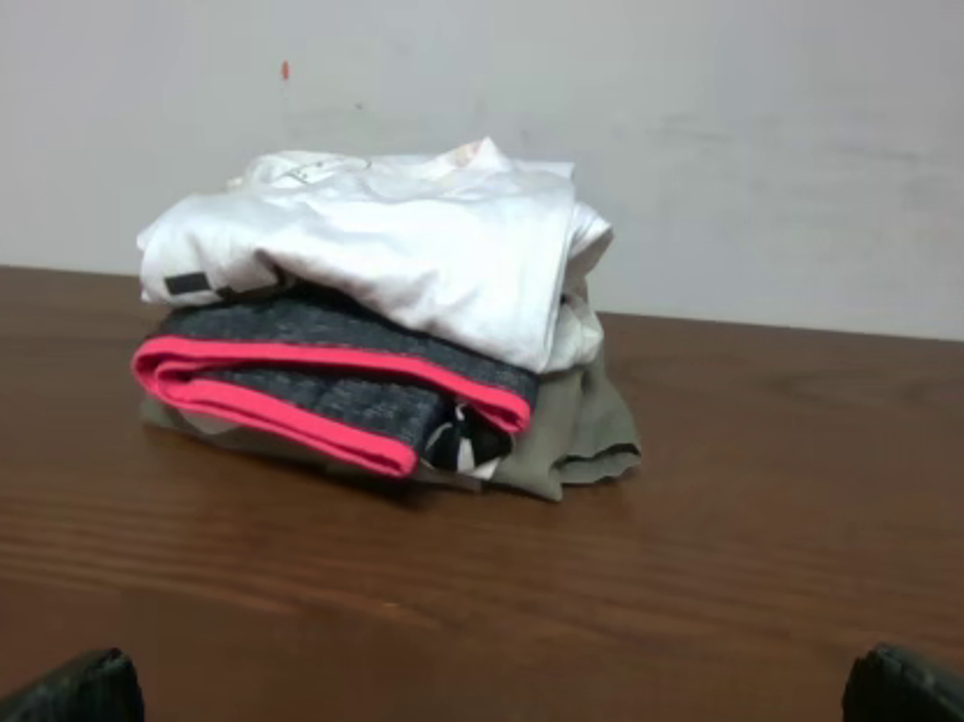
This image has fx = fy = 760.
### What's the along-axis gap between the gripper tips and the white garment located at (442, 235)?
27.4 cm

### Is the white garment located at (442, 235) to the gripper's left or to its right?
left

